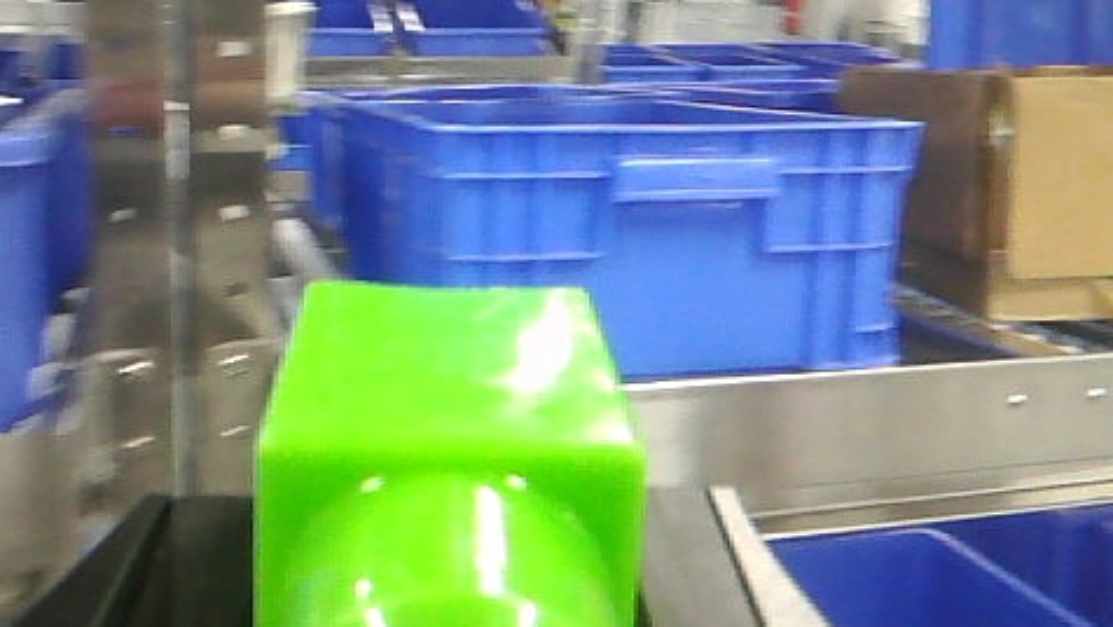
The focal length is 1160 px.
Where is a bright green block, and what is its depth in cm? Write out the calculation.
Location: (452, 466)
Opposite edges: (258, 567), (637, 567)
Span in pixels = 637 - 258 = 379 px
Actual span ≈ 2.9 cm
Distance = focal length · actual span / span in pixels = 1160 · 2.9 / 379 = 8.9 cm
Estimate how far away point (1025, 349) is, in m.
0.84
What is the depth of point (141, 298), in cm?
62.8
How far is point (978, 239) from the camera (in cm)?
91.4
